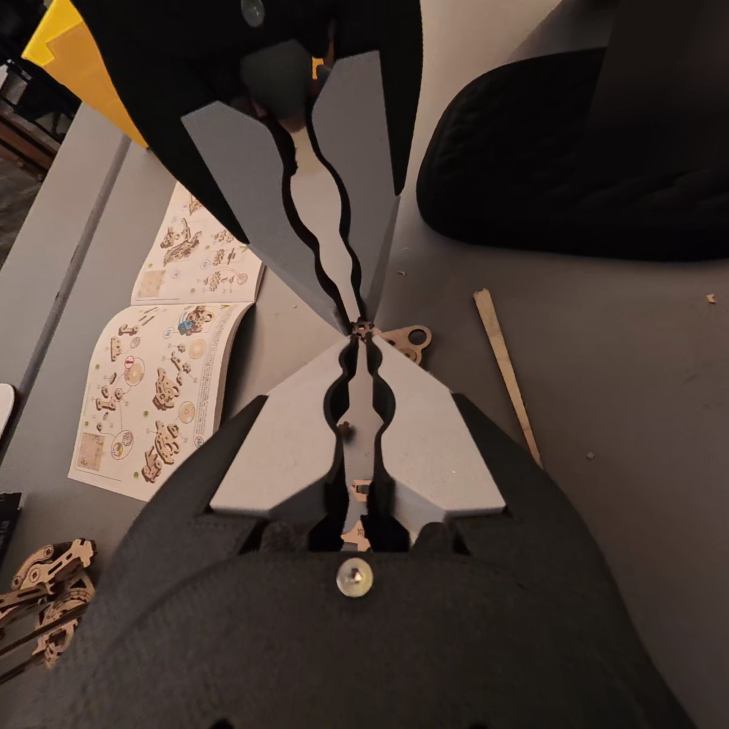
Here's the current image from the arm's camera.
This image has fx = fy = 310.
What is the depth value of the spot at pixel (723,235)?

About 0.134 meters.

If I'm looking through this camera, how far away is the spot at pixel (429,521)?

The depth is 0.065 meters.

Tell me how far into the scene the spot at pixel (53,390) sits, measured from the camera.

Around 0.285 meters.

What's the depth to the spot at pixel (290,77)?

It's 0.107 meters away.

Hey, which is nearer the camera, the spot at pixel (339,450) or the spot at pixel (725,477)?

Should be the spot at pixel (339,450).

Can you tell how far the spot at pixel (96,321) is from the camera?

Depth: 0.294 meters.

